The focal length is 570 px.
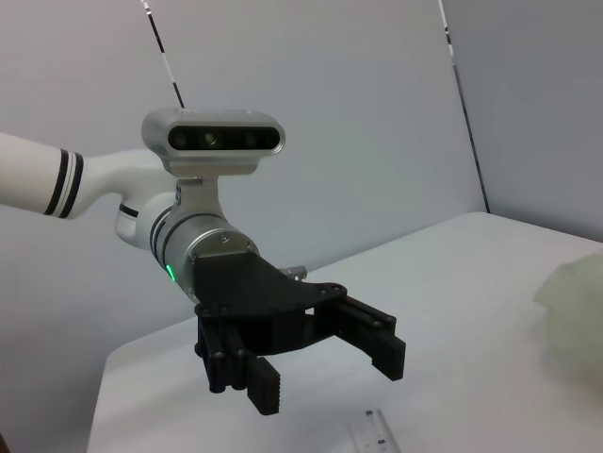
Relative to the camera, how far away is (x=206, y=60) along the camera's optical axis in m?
0.79

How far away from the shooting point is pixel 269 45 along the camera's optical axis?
807mm

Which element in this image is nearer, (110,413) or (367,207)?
(110,413)

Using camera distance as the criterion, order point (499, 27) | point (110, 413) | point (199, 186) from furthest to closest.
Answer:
point (499, 27) → point (110, 413) → point (199, 186)

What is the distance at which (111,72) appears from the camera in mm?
764

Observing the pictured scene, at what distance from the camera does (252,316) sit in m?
0.30

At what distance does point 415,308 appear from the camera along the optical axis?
0.65 m

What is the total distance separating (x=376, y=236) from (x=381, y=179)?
0.09 metres

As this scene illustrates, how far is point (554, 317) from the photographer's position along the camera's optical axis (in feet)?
1.47

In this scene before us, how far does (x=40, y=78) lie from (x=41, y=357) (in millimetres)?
384

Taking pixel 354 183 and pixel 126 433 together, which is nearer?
pixel 126 433

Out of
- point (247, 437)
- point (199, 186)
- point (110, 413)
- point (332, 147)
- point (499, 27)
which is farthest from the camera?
point (332, 147)

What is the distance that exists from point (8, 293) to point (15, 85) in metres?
0.28

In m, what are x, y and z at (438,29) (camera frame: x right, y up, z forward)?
(0.195, 0.296, 0.860)

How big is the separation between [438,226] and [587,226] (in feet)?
0.77

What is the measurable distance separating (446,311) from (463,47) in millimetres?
425

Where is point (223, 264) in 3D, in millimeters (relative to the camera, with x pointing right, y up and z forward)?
(-54, -24, 366)

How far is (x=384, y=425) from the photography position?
0.46 meters

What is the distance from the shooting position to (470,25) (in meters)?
0.80

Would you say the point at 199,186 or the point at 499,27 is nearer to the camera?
the point at 199,186

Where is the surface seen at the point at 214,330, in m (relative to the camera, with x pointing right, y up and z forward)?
(-0.049, -0.054, 0.301)

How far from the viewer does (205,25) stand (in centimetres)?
78.1

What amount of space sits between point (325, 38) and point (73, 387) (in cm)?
62.3
